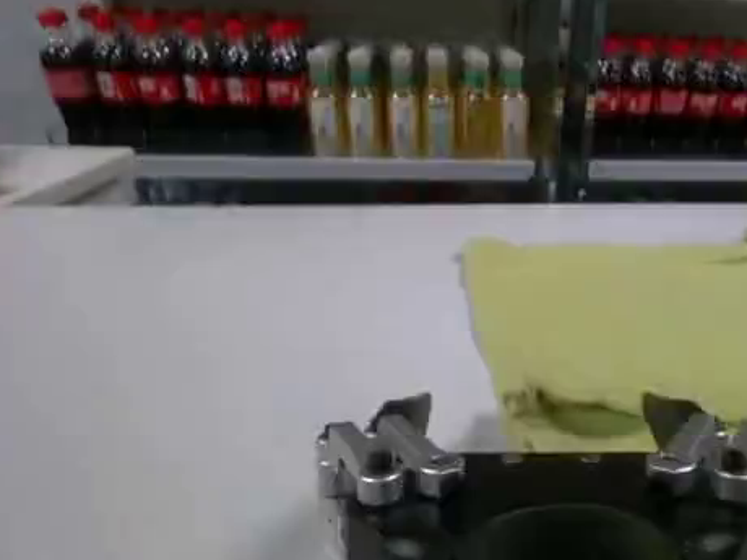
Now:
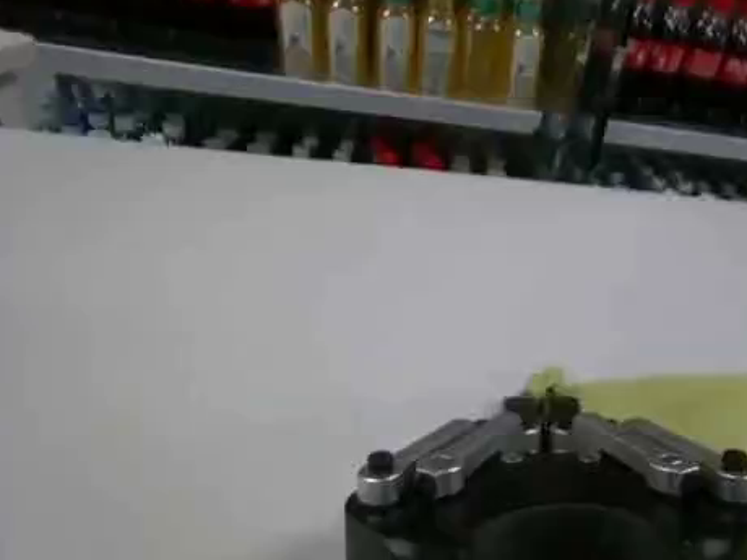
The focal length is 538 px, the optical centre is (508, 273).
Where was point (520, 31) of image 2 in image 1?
[507, 96]
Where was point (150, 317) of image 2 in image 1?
[239, 297]
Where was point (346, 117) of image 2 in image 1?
[370, 183]
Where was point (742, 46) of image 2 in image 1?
[703, 83]
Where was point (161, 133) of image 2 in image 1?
hidden
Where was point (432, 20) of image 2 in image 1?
[432, 97]
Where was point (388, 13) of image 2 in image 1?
[397, 96]
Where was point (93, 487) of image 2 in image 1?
[220, 368]
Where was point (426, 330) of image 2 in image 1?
[414, 294]
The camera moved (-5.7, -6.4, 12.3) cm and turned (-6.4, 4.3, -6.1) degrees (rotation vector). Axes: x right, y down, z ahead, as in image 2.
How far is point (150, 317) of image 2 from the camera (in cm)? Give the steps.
Same point in image 1: (239, 297)
Lens distortion: small
Corrected for the turn = (239, 297) rotated by (6.4, -4.3, 6.1) degrees = (187, 204)
Shift in y = 204 - 317 = -113 px
Pixels from centre = 204 - 273 = -69 px
Depth = (focal length · move down - pixels from centre · move ahead) / shift = (538 · (-6.4) - (-69) · 12.3) / (-113) = (-3443.2 - (-848.7)) / (-113) = -2594.5 / (-113) = 23.0 cm
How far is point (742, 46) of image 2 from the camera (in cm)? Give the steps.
Same point in image 1: (703, 83)
Lens distortion: small
Corrected for the turn = (703, 83) rotated by (6.4, -4.3, 6.1) degrees = (688, 39)
Shift in x = 688 - 742 = -54 px
Pixels from centre = 688 - 508 = 180 px
Depth = (focal length · move right - pixels from centre · move ahead) / shift = (538 · (-5.7) - 180 · 12.3) / (-54) = (-3066.6 - 2214) / (-54) = -5280.6 / (-54) = 97.8 cm
